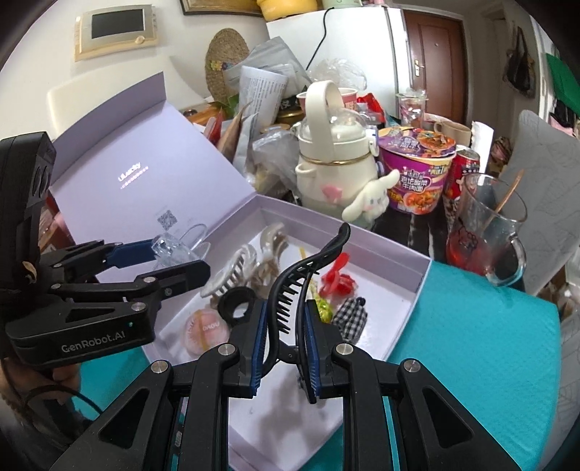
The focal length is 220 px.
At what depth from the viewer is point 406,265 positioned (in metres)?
0.18

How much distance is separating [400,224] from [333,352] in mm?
279

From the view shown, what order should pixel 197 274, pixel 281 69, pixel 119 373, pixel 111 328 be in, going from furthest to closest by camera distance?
1. pixel 281 69
2. pixel 119 373
3. pixel 197 274
4. pixel 111 328

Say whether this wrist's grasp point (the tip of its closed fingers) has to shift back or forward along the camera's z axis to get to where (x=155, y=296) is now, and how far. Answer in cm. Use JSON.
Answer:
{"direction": "back", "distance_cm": 2.8}

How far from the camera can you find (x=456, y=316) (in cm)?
16.9

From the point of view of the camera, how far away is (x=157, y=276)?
0.378 ft

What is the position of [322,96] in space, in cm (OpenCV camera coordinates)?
(3.3, -13.4, 16.4)

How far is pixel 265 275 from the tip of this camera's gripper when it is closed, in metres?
0.10

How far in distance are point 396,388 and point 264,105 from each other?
44.1 cm

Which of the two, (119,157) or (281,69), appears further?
(281,69)

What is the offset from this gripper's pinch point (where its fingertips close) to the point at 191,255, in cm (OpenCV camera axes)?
(-6.9, -3.1, 2.5)

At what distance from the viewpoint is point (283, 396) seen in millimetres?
165

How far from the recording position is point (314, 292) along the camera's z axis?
0.732 feet

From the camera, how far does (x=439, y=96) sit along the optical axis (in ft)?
7.02

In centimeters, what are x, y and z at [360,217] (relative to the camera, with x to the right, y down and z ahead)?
(7.8, -3.1, 22.2)

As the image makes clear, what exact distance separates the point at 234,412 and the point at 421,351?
0.18m

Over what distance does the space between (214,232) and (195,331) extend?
0.12 m

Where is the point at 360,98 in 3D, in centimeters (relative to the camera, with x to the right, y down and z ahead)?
(21.8, -43.2, 51.6)

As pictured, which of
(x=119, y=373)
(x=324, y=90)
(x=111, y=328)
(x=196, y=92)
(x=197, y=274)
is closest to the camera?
(x=111, y=328)

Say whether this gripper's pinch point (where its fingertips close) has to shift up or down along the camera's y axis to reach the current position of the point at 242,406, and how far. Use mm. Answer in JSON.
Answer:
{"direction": "down", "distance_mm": 108}

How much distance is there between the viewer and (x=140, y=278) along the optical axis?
0.10 meters

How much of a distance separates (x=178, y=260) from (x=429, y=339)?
0.753 feet

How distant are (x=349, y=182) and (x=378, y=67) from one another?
69.2 centimetres

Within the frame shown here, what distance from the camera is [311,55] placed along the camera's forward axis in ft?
1.93

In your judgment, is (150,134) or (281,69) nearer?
(150,134)

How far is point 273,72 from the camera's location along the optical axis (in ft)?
1.12

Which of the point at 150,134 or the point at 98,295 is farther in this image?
the point at 150,134
